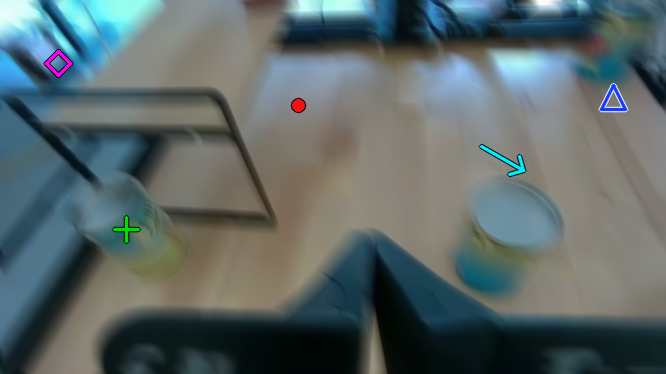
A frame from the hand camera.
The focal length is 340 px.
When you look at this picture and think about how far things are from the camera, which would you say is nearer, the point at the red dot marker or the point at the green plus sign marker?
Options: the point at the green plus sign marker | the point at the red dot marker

the point at the green plus sign marker

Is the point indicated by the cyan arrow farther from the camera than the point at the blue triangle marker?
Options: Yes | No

No

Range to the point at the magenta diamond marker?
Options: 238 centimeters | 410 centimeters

238 centimeters

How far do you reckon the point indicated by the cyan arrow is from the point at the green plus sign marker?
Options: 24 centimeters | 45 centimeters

45 centimeters

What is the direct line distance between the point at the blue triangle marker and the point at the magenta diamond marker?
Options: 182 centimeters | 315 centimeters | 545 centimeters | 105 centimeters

315 centimeters

